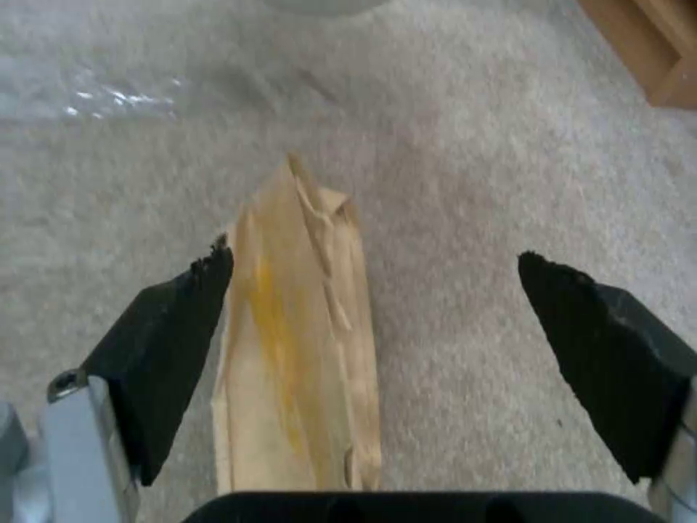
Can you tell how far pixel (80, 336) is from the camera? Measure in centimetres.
About 19.3 centimetres.

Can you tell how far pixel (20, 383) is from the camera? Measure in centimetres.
About 17.7 centimetres.

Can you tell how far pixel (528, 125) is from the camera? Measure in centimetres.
About 41.5 centimetres.

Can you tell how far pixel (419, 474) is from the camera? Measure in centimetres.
About 21.5 centimetres.

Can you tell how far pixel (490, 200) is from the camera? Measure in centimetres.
About 33.8 centimetres.

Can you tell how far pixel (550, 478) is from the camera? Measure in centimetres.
About 23.9 centimetres.

